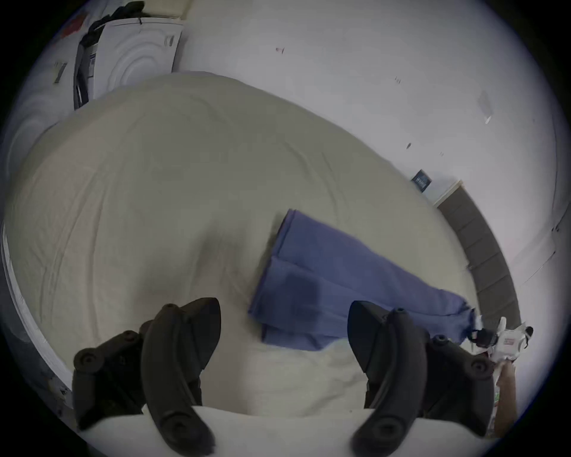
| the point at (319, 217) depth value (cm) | 24.2 |
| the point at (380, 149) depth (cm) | 91.6 |
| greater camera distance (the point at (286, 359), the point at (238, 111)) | point at (238, 111) |
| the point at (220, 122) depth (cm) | 28.0 |
